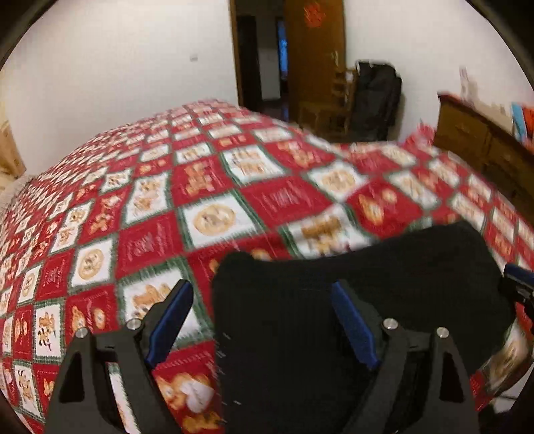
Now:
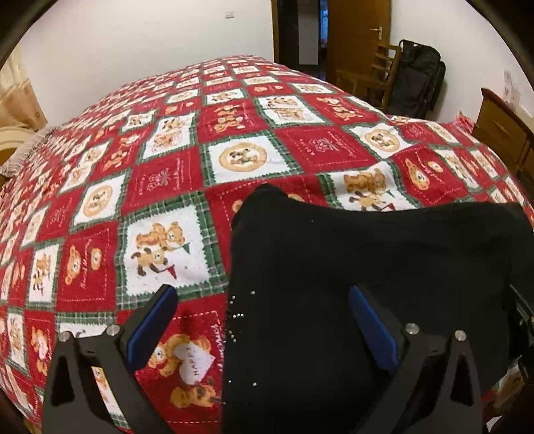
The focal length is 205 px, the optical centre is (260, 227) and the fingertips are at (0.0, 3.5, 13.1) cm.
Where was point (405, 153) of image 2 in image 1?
[360, 190]
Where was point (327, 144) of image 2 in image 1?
[287, 197]
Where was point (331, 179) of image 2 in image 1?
[290, 233]
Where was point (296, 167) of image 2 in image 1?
[261, 226]
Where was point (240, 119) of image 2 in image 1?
[209, 179]
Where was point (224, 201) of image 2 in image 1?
[203, 264]
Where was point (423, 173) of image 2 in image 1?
[377, 206]
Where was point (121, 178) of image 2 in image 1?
[109, 242]
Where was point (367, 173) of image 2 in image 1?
[322, 221]
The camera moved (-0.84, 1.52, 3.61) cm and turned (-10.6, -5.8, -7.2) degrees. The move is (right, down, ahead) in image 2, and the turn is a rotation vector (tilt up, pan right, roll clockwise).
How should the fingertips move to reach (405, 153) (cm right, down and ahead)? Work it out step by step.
In image 1: (360, 190)
Lens distortion: too large to triangulate
Depth by eye ≈ 18.2 cm
Right of the camera ≈ 16.8 cm
Down from the camera ≈ -8.6 cm
From the fingertips = (right, down, depth) - fingertips = (16.8, -8.6, 18.2) - (0.0, 3.5, 13.1) = (16.8, -12.1, 5.1) cm
Between the fingers? no
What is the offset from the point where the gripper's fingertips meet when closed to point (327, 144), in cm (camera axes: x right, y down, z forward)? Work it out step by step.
In image 1: (287, 197)
Lens distortion: too large to triangulate
Depth by eye ≈ 21.9 cm
Right of the camera ≈ 7.9 cm
Down from the camera ≈ -9.8 cm
From the fingertips = (right, down, depth) - fingertips = (7.9, -9.8, 21.9) - (0.0, 3.5, 13.1) = (7.9, -13.3, 8.8) cm
Between the fingers? no
